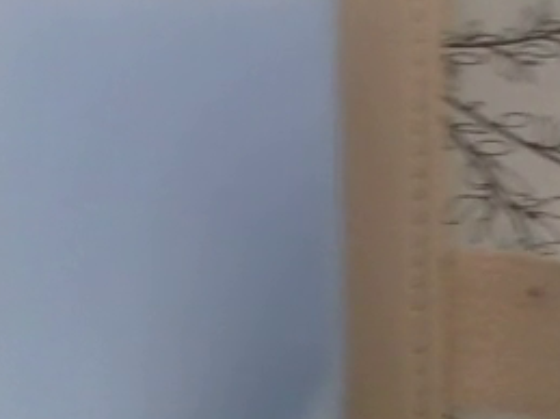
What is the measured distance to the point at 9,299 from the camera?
0.122 m

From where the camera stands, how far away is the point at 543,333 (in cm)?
11.5

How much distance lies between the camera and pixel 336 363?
0.394 feet

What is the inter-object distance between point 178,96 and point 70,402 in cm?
4.6

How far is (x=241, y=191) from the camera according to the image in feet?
0.386

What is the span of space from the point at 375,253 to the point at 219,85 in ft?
0.104

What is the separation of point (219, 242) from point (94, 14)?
3.6 centimetres

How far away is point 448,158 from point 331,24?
24mm

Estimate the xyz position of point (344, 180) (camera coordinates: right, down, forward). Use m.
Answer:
(0.009, -0.004, 0.117)

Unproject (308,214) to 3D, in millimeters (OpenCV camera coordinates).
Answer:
(4, 1, 118)

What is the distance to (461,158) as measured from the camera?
0.383ft

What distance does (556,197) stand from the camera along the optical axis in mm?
116

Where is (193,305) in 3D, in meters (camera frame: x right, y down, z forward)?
(-0.012, 0.013, 0.120)

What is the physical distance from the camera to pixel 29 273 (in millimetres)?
121

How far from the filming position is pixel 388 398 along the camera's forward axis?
0.120 metres

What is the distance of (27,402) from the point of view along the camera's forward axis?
0.404ft

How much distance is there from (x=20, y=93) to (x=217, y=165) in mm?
29

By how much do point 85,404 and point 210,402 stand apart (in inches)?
0.70
